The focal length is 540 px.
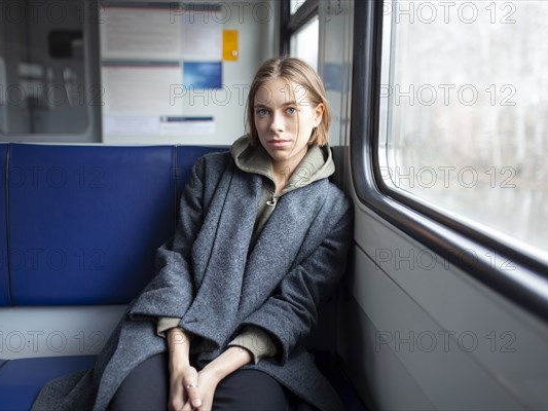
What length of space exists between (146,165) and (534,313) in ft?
4.45

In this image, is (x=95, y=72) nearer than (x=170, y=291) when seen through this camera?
No

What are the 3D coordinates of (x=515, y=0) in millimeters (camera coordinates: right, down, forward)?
(445, -378, 1001)

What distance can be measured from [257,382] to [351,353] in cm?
50

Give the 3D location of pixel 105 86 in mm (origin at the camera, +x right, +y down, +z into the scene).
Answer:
(-1056, -744, 3386)

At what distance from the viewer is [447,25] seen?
52.1 inches

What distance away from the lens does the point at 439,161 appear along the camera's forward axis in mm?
1348

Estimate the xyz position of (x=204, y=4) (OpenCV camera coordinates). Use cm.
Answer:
(-43, -125, 336)

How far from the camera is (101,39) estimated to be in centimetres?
334

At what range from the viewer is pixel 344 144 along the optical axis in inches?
69.3

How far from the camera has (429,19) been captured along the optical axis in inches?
55.7

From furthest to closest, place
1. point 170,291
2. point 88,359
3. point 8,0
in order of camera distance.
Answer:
1. point 8,0
2. point 88,359
3. point 170,291

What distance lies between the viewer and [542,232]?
0.87 meters

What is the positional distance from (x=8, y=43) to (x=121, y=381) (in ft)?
9.43

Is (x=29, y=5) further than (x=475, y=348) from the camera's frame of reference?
Yes

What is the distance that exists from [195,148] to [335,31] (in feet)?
2.03

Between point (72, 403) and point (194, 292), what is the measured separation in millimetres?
429

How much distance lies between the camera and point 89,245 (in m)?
1.78

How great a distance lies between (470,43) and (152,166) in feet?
3.43

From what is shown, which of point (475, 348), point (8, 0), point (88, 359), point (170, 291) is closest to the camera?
point (475, 348)

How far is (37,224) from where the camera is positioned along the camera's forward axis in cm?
177

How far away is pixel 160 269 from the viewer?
60.8 inches

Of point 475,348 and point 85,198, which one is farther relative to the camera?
point 85,198
